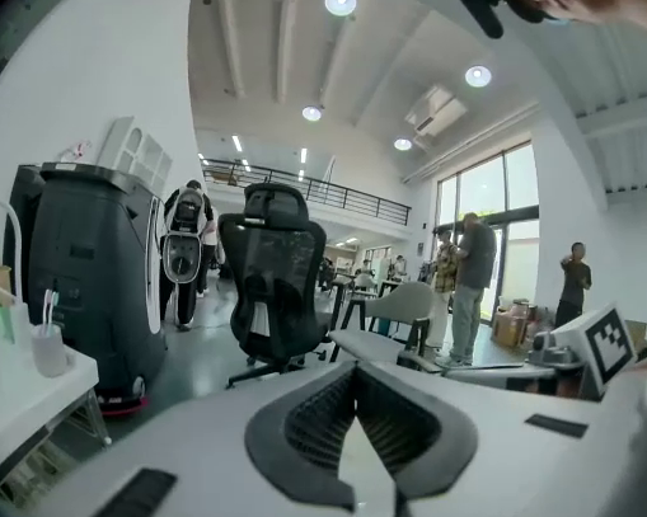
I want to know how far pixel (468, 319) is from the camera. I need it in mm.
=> The camera is 1467mm from pixel (468, 319).
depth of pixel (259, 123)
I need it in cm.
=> I'd say 573.9cm.
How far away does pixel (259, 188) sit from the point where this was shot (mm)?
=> Its depth is about 738mm.
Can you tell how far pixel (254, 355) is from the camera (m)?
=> 0.883m from the camera.
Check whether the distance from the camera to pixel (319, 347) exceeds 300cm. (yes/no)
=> no
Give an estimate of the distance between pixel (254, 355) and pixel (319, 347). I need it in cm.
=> My estimate is 43.0cm.
